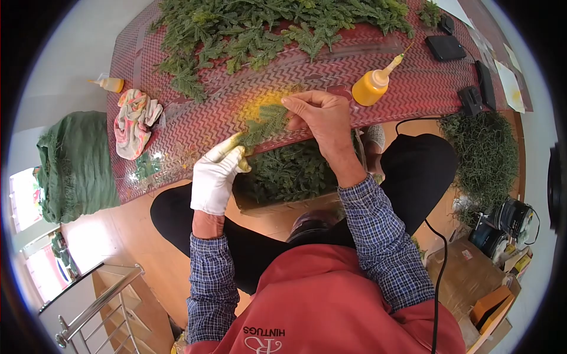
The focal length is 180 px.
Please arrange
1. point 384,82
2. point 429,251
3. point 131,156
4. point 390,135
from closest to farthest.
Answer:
point 384,82, point 131,156, point 390,135, point 429,251

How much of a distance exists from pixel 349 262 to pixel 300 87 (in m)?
0.37

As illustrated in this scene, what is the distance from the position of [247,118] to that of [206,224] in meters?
0.23

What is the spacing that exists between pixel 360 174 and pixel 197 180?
0.24 metres

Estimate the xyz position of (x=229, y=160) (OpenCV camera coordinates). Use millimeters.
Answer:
(-87, -42, 270)

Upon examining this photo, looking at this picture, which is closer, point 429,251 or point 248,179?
point 248,179

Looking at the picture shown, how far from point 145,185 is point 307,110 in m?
0.52

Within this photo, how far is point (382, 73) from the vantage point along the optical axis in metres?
0.20

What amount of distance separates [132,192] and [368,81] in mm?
741

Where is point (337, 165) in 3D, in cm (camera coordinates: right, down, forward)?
(7.1, -3.0, 24.3)

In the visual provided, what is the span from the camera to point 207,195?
252mm

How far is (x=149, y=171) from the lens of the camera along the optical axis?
429 mm

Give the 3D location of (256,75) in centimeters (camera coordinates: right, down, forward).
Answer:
(-6.5, -24.4, 33.7)

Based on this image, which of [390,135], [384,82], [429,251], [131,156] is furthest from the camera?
[429,251]

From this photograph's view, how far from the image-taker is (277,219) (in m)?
0.83

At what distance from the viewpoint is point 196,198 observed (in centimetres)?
25.7

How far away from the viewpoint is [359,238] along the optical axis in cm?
29.3

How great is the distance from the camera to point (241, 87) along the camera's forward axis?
34.5 centimetres

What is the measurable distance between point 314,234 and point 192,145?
0.42 meters

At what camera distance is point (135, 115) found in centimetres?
34.6

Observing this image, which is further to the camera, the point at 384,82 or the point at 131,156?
the point at 131,156

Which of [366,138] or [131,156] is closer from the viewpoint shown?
[131,156]

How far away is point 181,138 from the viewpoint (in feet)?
1.28
